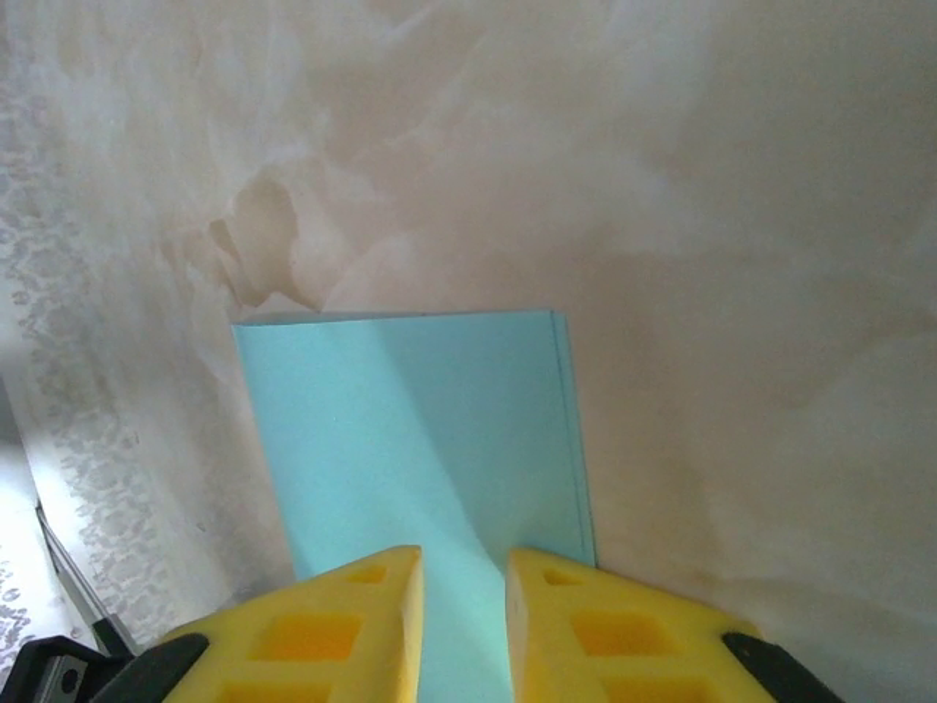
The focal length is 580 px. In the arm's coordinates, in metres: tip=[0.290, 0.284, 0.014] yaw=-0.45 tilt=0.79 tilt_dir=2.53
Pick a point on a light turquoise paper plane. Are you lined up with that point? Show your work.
Light turquoise paper plane: pixel (425, 431)
Going straight down, the gripper lands at: (489, 563)
Offset right in the picture ≈ -0.014 m
Offset up in the picture ≈ 0.020 m
Picture right, in the arm's axes = (cos(yaw), sin(yaw)) = (cos(-0.45), sin(-0.45)) = (0.900, -0.435)
Picture up, in the arm's axes = (-sin(yaw), cos(yaw)) = (0.435, 0.900)
Move = offset right × picture right + offset up × picture up = -0.014 × (0.900, -0.435) + 0.020 × (0.435, 0.900) = (-0.004, 0.024) m
New position = tip + move = (0.290, 0.284) + (-0.004, 0.024) = (0.286, 0.308) m
Length of the move = √((-0.004)² + 0.024²) = 0.024 m
Lined up (within 0.02 m)? 0.024 ≥ 0.02, so no
